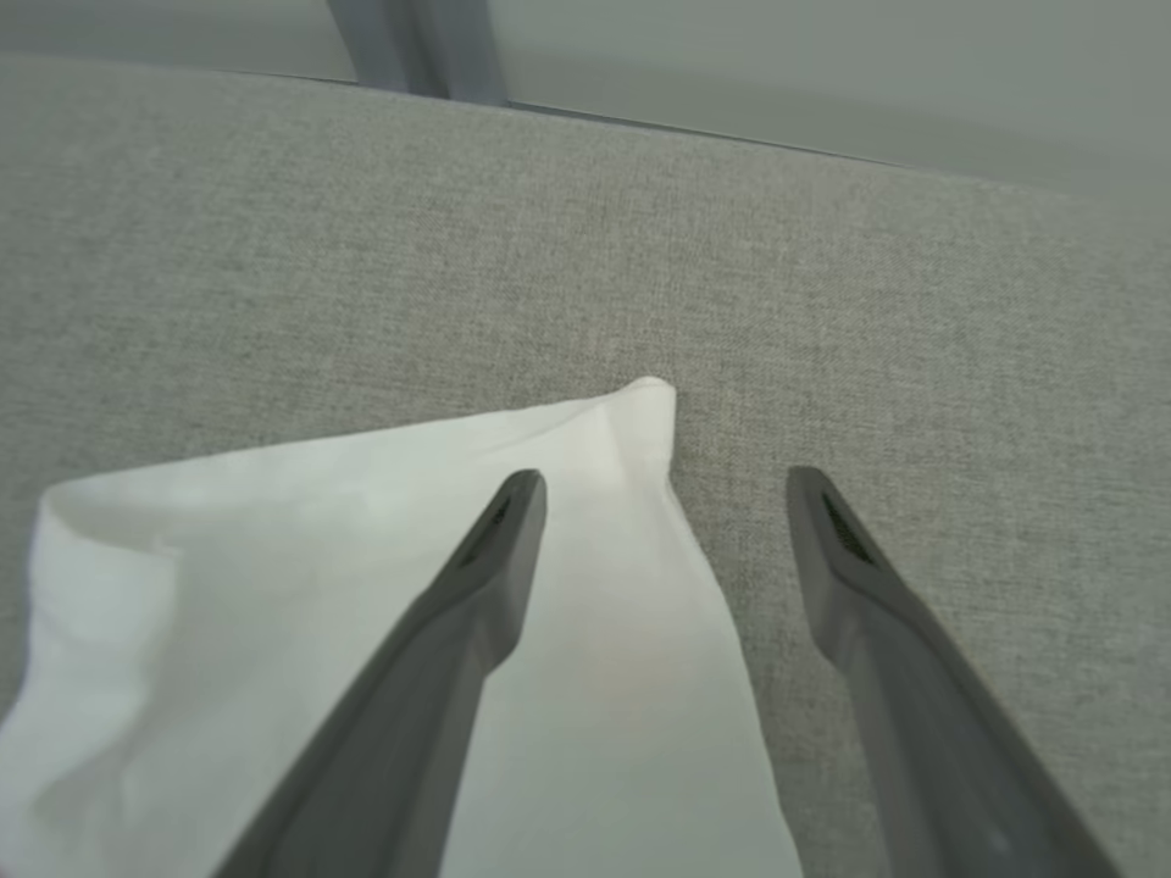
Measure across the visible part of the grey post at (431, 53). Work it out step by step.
Real span ≈ 11.4 cm
Edge pixels: (349, 53), (498, 53)
Apparent span = 498 − 349 = 149 px
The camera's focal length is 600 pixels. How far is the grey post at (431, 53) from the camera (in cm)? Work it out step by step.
Distance from the camera = focal length × real span ÷ apparent span = 600 × 11.4 ÷ 149 = 45.9 cm
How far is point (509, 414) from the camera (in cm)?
13.2
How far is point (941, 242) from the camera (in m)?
0.161
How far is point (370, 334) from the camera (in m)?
0.136
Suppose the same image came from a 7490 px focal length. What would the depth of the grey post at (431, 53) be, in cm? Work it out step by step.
Distance from the camera = focal length × real span ÷ apparent span = 7490 × 11.4 ÷ 149 = 573.1 cm
